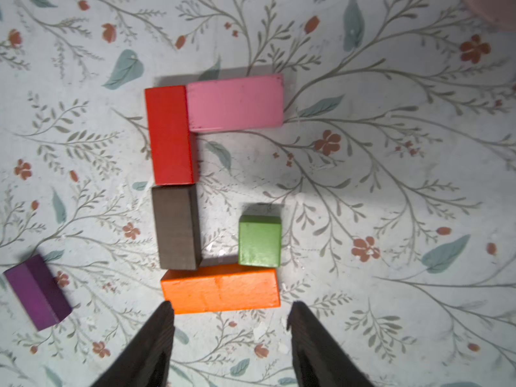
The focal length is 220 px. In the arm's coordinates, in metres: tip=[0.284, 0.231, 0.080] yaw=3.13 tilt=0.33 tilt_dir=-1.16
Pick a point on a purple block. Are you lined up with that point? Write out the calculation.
Purple block: at (36, 291)
Spot straight below the gripper: (248, 251)
Error right in the image ≈ -0.183 m
Error up in the image ≈ -0.049 m
Image right, in the arm's axes = (cos(yaw), sin(yaw)) = (cos(3.13), sin(3.13)) = (-1.000, 0.012)
Image up, in the arm's axes = (-sin(yaw), cos(yaw)) = (-0.012, -1.000)
Move = error right × image right + error up × image up = -0.183 × (-1.000, 0.012) + (-0.049) × (-0.012, -1.000) = (0.184, 0.047) m
New position = tip + move = (0.284, 0.231) + (0.184, 0.047) = (0.468, 0.278) m
Distance to move = √(0.184² + 0.047²) = 0.190 m
Lined up (within 0.02 m)? 0.190 ≥ 0.02, so no
